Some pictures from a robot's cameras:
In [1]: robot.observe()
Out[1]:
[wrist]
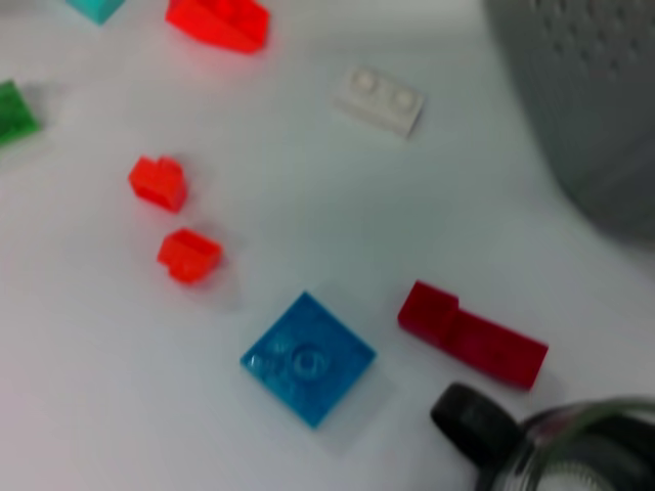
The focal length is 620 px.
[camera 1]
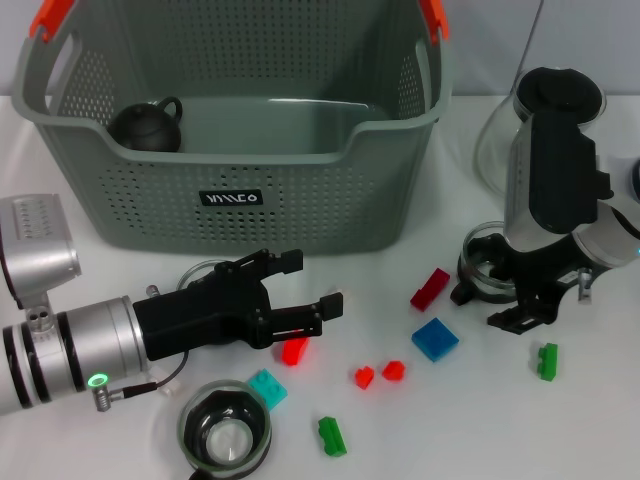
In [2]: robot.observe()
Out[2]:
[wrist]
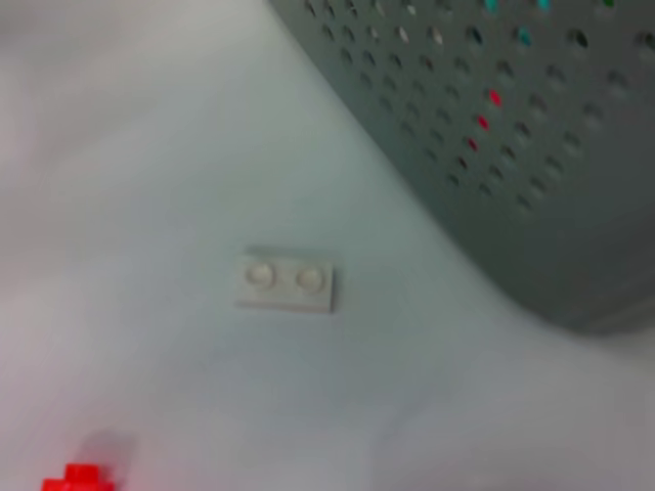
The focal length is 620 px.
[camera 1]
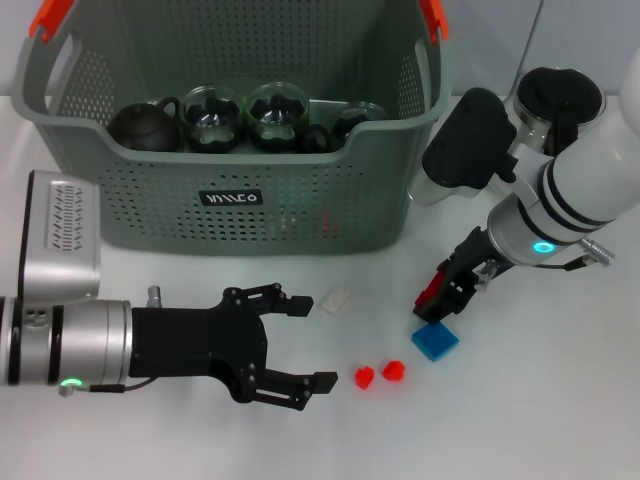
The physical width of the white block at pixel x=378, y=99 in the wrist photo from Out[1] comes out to 2 centimeters.
